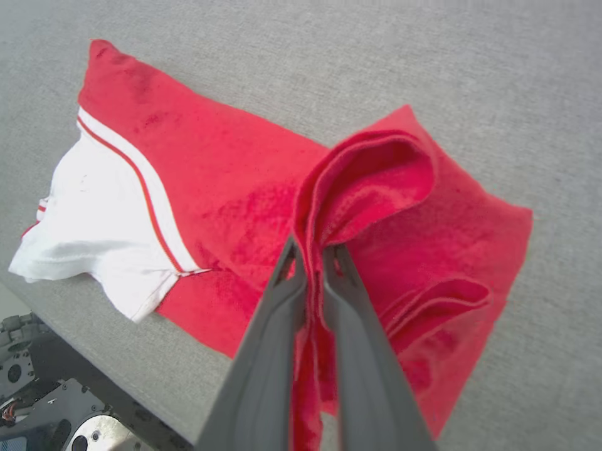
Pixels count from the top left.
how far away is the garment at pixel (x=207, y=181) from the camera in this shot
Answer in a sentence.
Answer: The camera sees the garment at pixel (x=207, y=181) at a depth of 0.204m.
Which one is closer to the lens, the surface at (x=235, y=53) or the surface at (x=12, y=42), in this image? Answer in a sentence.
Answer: Of the two, the surface at (x=235, y=53) and the surface at (x=12, y=42), the one nearest the camera is the surface at (x=235, y=53).
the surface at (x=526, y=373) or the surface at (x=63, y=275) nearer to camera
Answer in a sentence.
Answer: Of the surface at (x=526, y=373) and the surface at (x=63, y=275), nearest the camera position is the surface at (x=526, y=373).
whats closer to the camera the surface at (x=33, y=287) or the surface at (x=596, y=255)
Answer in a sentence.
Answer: For the surface at (x=33, y=287) versus the surface at (x=596, y=255), closer to the camera is the surface at (x=596, y=255).
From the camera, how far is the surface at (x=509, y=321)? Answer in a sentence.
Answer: In camera coordinates, the surface at (x=509, y=321) has a depth of 0.158m.
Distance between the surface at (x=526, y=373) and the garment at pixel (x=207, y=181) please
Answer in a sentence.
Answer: As the crow flies, the surface at (x=526, y=373) to the garment at pixel (x=207, y=181) is 0.213m.
